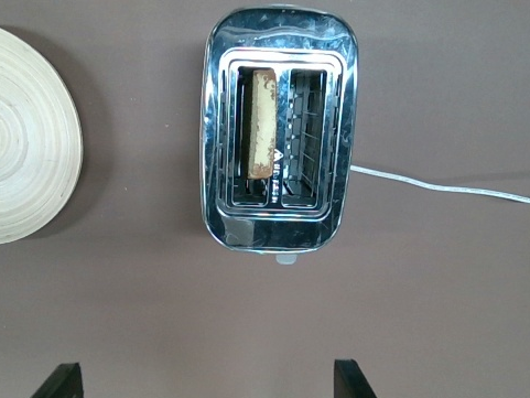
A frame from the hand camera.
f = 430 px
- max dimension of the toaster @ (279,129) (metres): 0.248
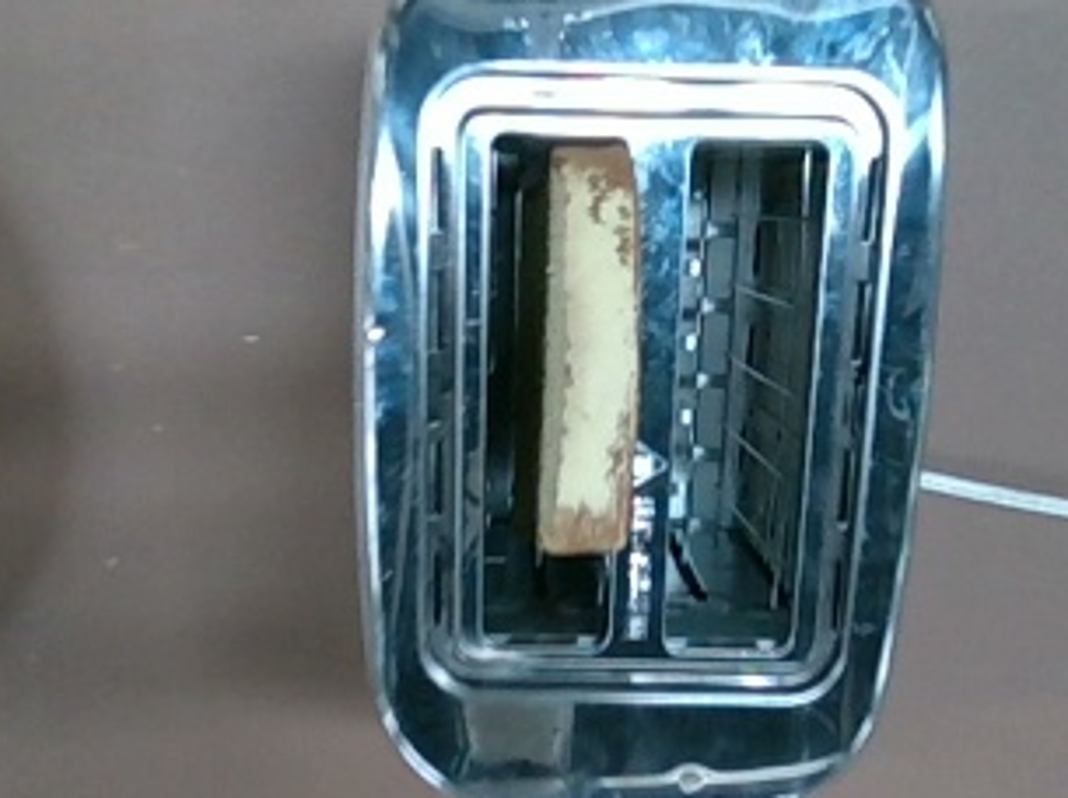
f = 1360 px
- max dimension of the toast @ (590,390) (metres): 0.103
